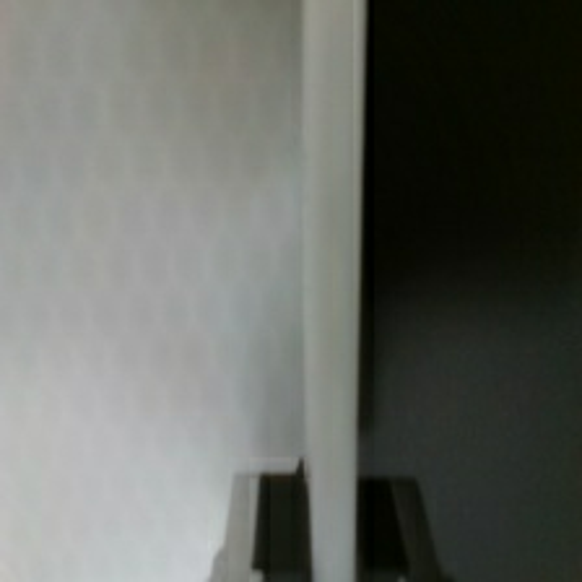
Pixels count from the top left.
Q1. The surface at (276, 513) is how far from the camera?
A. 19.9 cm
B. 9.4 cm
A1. B. 9.4 cm

